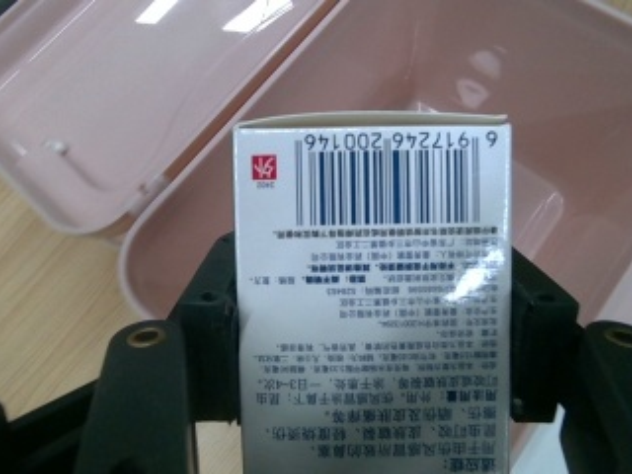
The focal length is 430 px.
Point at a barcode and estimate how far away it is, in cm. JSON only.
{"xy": [388, 184], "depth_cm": 8.0}
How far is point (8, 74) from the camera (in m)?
0.235
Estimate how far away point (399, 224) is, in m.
0.080
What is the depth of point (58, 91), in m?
0.242
